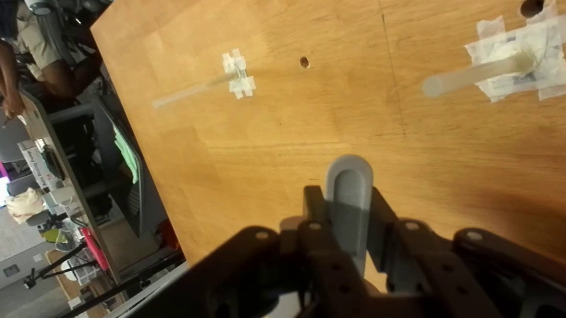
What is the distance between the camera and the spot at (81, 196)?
79.4 inches
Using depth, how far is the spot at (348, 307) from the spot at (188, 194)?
22.7 inches
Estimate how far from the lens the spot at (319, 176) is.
13.6 inches
